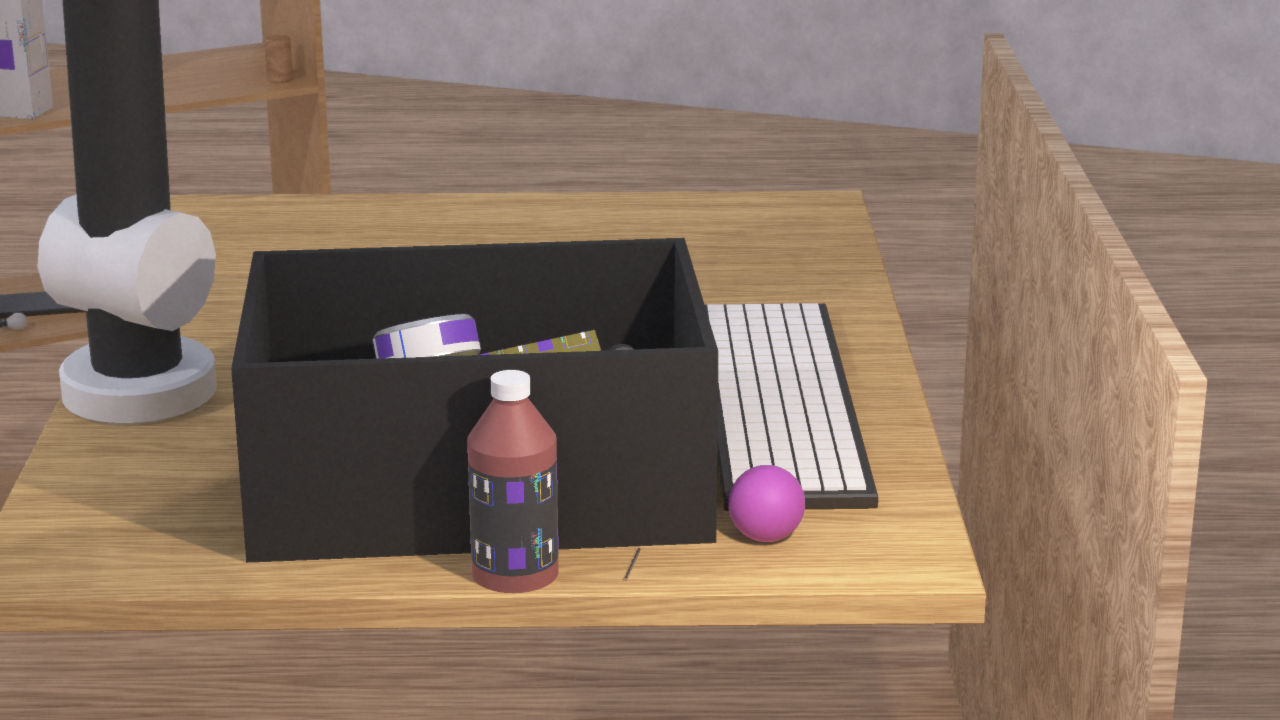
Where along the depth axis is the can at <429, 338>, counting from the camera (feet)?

Its depth is about 6.2 ft.

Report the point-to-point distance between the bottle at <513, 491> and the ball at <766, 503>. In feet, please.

Looks like 0.7 ft.

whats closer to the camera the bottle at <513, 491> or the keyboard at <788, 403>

Looks like the bottle.

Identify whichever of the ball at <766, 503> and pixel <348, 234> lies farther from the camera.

I'd go with pixel <348, 234>.

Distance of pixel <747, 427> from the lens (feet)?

Approximately 6.8 ft.

